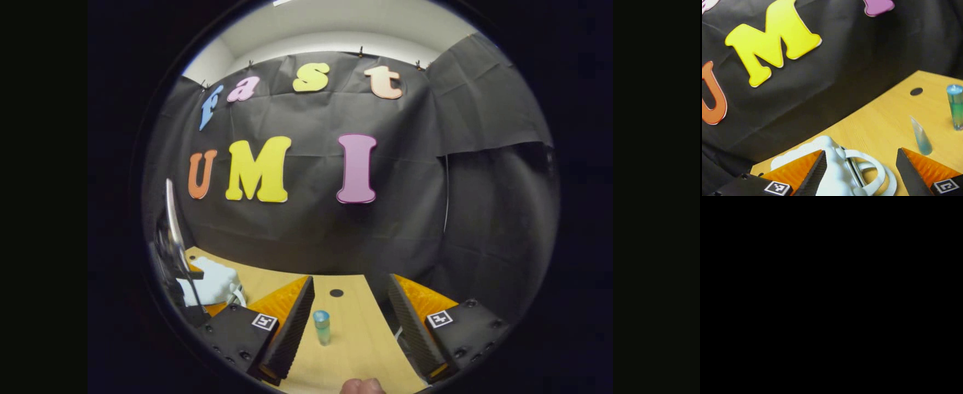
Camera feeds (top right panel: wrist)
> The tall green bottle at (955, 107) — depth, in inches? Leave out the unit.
8.0
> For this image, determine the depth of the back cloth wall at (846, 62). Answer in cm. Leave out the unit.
54.9
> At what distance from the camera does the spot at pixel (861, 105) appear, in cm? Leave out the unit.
62.1
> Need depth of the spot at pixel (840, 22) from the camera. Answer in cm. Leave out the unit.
49.5
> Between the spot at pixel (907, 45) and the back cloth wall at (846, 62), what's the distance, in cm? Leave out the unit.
29.9
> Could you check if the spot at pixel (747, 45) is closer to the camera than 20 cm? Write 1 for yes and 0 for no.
0
